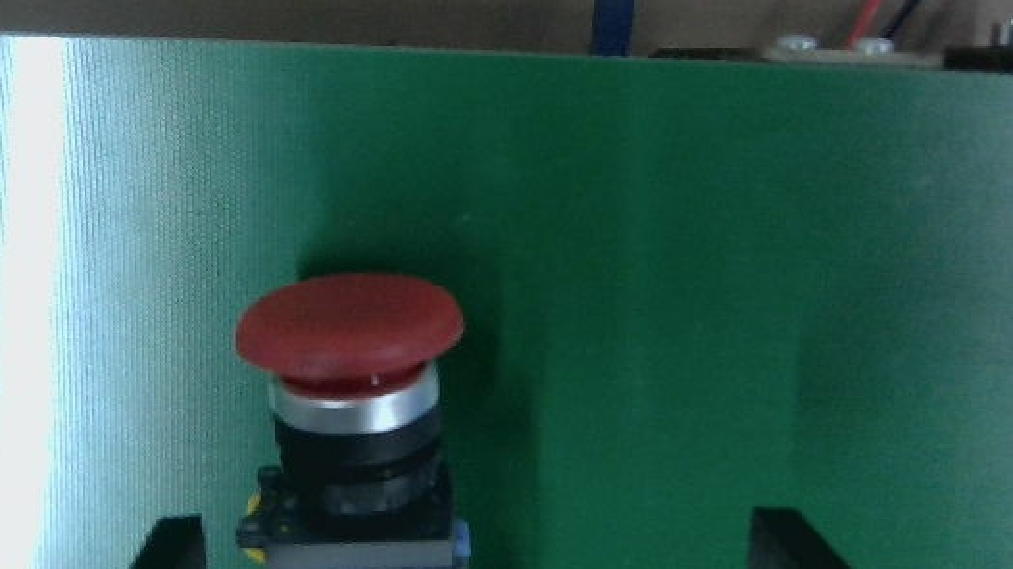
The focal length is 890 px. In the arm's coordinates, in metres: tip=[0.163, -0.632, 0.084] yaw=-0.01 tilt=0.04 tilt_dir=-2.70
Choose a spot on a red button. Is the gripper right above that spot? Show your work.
Red button: at (356, 335)
Where the gripper would land: (473, 539)
Offset right in the picture ≈ -0.019 m
Offset up in the picture ≈ 0.041 m
Picture right, in the arm's axes = (cos(yaw), sin(yaw)) = (cos(-0.01), sin(-0.01)) = (1.000, -0.010)
Picture up, in the arm's axes = (-sin(yaw), cos(yaw)) = (0.010, 1.000)
Move = offset right · picture right + offset up · picture up = -0.019 · (1.000, -0.010) + 0.041 · (0.010, 1.000) = (-0.019, 0.041) m
Target = tip + move = (0.163, -0.632) + (-0.019, 0.041) = (0.144, -0.591) m
Length of the move = √((-0.019)² + 0.041²) = 0.045 m
Lined up (within 0.02 m)? 0.045 ≥ 0.02, so no
